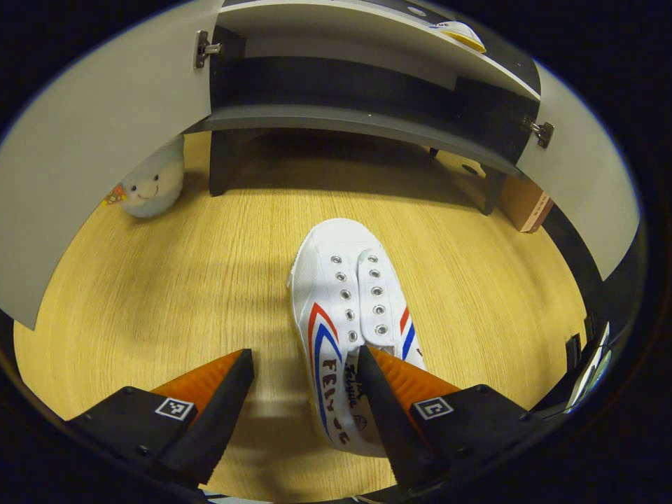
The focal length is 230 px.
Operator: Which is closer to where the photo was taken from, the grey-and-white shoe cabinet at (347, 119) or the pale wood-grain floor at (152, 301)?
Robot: the pale wood-grain floor
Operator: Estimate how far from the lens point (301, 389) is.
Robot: 15.3 cm
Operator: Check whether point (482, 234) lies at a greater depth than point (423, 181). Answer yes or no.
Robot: no
